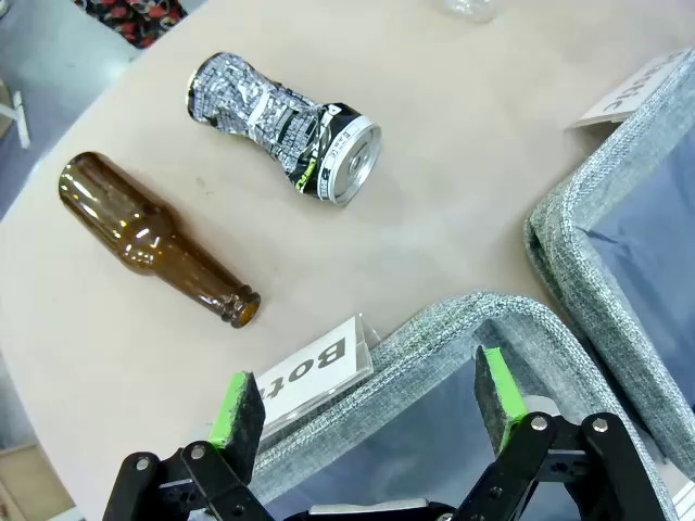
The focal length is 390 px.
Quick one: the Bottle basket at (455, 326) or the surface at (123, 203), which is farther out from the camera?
The surface at (123, 203) is more distant.
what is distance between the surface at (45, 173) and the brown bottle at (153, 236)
Just about 21.7 centimetres.
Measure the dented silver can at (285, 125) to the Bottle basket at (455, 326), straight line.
~15.2 centimetres
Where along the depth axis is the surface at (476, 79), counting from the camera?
Somewhere near 25.3 centimetres.
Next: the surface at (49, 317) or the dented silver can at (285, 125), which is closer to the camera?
Looks like the dented silver can at (285, 125).
